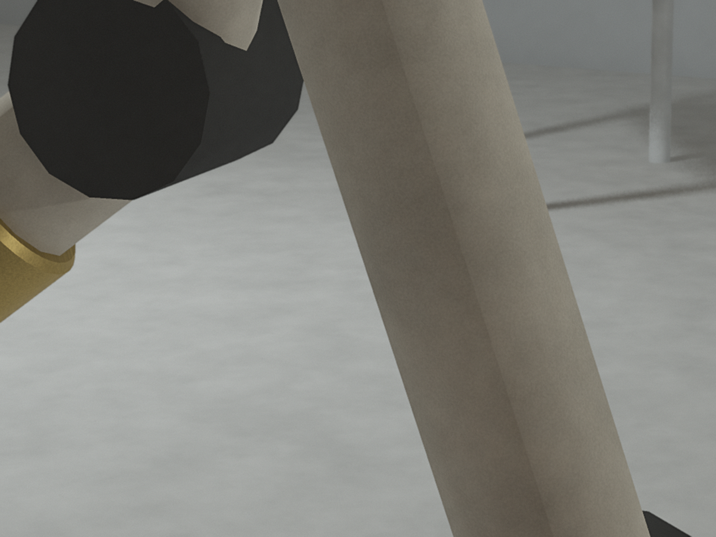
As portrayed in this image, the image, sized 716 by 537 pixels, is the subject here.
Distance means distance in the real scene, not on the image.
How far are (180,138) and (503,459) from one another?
0.15 metres

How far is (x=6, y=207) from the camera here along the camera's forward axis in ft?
1.83

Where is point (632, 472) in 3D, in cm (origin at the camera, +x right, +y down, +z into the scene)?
(17.6, 13.1, 104.2)

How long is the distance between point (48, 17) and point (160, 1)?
0.139 feet

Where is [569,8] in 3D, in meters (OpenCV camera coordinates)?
(0.422, -0.519, 3.243)

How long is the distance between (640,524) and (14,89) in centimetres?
25.0

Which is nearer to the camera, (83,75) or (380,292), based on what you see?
(380,292)

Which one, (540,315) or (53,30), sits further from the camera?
(53,30)

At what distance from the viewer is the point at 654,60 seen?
7.002 ft

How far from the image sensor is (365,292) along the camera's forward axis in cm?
151.1

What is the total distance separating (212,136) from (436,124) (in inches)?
4.13

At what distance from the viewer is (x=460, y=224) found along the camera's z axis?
45.6 cm

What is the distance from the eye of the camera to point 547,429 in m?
0.47

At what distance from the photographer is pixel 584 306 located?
4.742 feet

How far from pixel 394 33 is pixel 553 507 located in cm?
14.2

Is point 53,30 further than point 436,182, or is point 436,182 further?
point 53,30

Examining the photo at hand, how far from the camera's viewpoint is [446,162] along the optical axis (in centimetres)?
45.5

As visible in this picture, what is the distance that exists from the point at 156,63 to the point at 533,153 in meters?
1.76

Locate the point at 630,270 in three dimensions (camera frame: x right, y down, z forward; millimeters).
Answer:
(265, 2, 1576)

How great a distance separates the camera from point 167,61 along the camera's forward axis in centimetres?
52.3

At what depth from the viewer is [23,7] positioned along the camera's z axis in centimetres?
452.4
